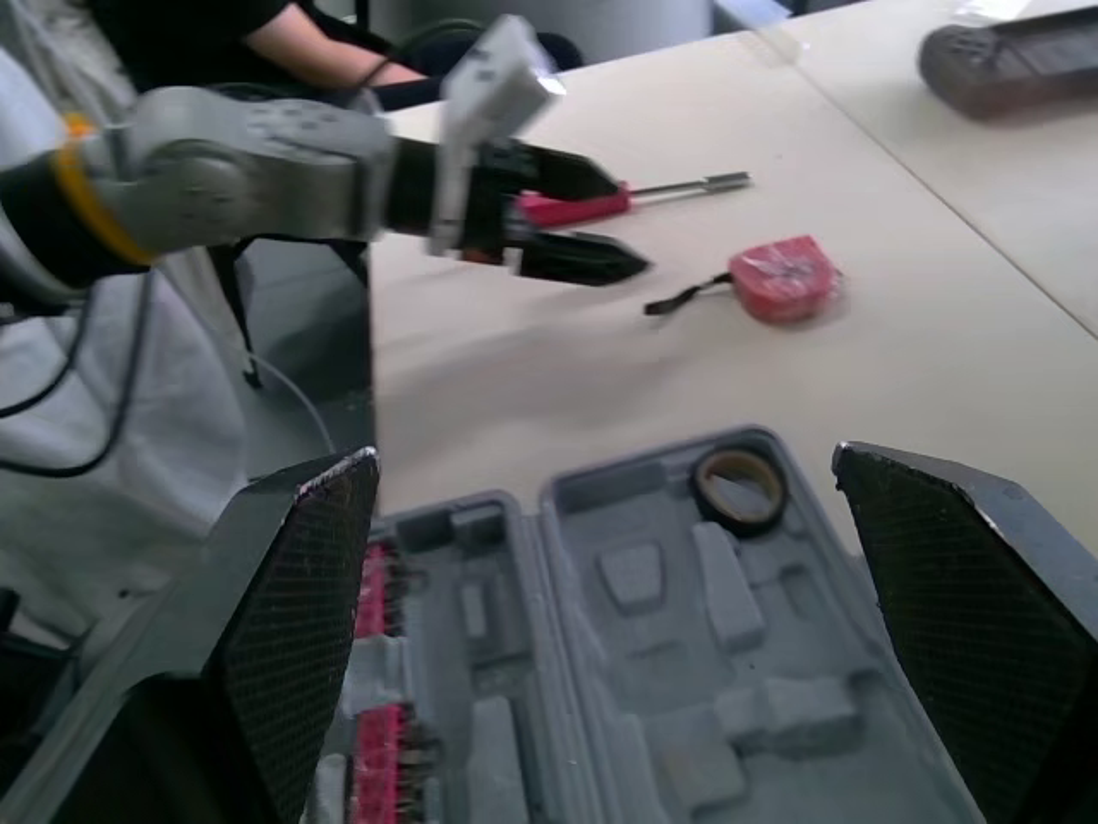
grip width for the tape roll near (726,464) (m): 0.04
range to the tape roll near (726,464) (m): 0.32
